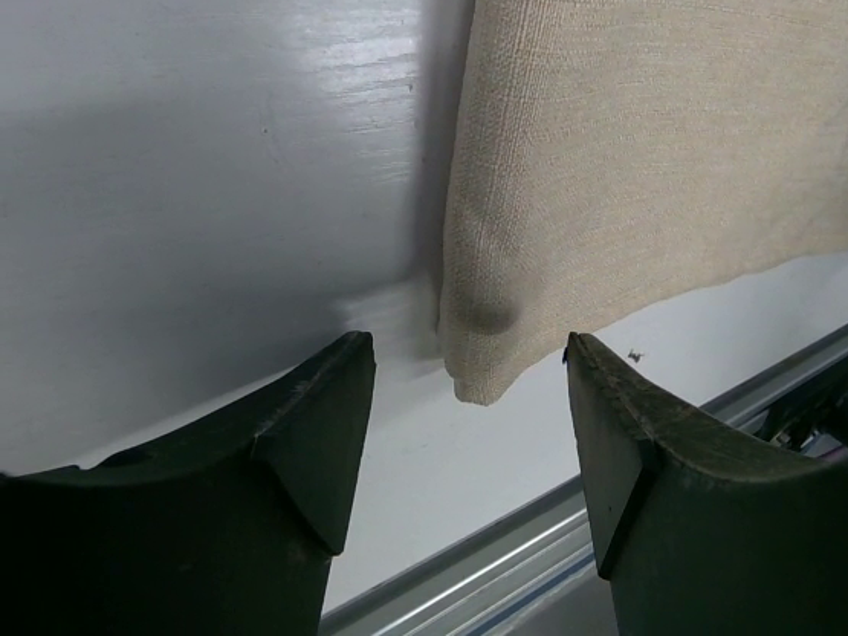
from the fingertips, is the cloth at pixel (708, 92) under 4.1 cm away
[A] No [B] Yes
A

